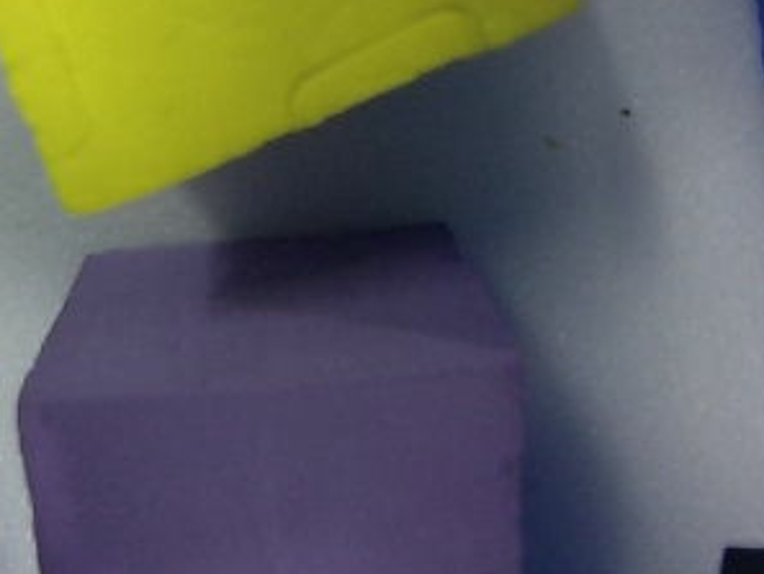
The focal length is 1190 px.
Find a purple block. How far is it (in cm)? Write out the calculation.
Position in the image: (273, 428)
Edges: (35, 502), (518, 498)
Apparent span = √((518 − 35)² + (502 − 498)²) = 483 px
True span ≈ 5.7 cm
Distance from the camera = focal length × true span ÷ apparent span = 1190 × 5.7 ÷ 483 = 14.0 cm
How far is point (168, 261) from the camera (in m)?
0.19
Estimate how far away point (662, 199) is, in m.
0.20
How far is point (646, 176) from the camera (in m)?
0.19
